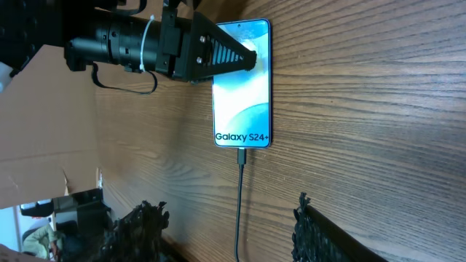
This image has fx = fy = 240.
[request] How far to go forward till I'm level with the phone in cm? Tell me briefly.
[reply] About 23.2 centimeters.
[request] The gripper must shift which way to line up with the phone, left or right? Tell me briefly.
[reply] Hmm, right.
